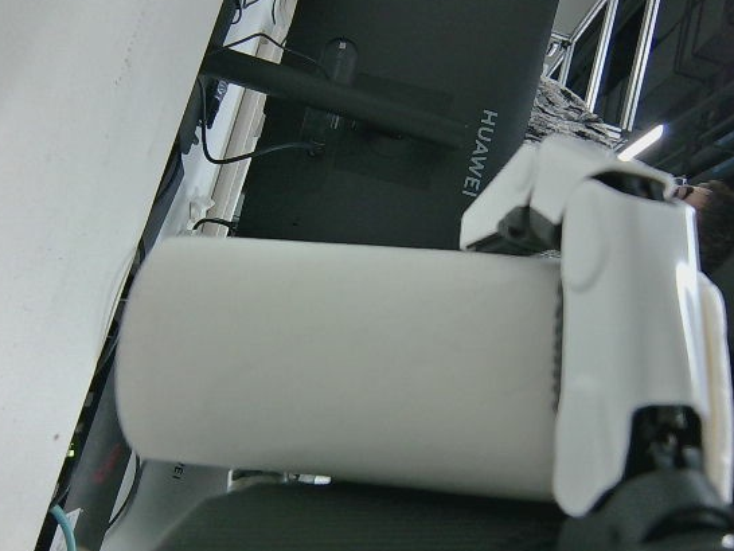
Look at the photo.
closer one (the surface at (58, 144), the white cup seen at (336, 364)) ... white cup seen at (336, 364)
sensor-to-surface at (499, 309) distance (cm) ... 11
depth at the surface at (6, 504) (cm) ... 42
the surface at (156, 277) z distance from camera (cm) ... 12
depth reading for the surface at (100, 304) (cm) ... 48
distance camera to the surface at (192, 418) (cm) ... 11
